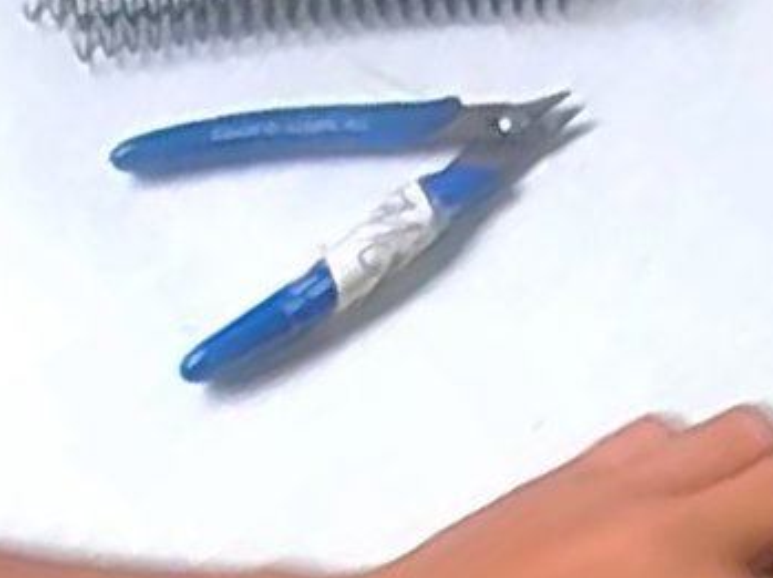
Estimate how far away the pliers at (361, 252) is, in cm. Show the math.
Edge pixels: (181, 375), (569, 92)
True span across the line of sight ~ 12.5 cm
Span in the image = sqrt((569 - 181)**2 + (375 - 92)**2) = 480 px
Focal length ~ 1580 px
Distance from the camera = focal length * true span / span in the image = 1580 * 12.5 / 480 = 41.1 cm
